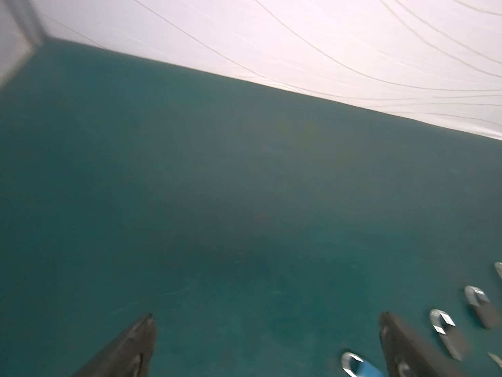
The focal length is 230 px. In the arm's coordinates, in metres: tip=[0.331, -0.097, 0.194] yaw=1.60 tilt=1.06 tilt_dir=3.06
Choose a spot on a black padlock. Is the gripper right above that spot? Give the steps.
Black padlock: at (486, 311)
Going straight down, the gripper lands at: (229, 347)
Gap right in the image ≈ 0.351 m
Gap up in the image ≈ 0.041 m
Image right, in the arm's axes = (cos(yaw), sin(yaw)) = (cos(1.60), sin(1.60)) = (-0.029, 1.000)
Image up, in the arm's axes = (-sin(yaw), cos(yaw)) = (-1.000, -0.029)
Move = gap right * image right + gap up * image up = 0.351 * (-0.029, 1.000) + 0.041 * (-1.000, -0.029) = (-0.051, 0.350) m
Target = tip + move = (0.331, -0.097) + (-0.051, 0.350) = (0.280, 0.253) m
Length of the move = sqrt((-0.051)^2 + 0.350^2) = 0.354 m
Lined up (within 0.02 m)? 0.354 >= 0.02, so no
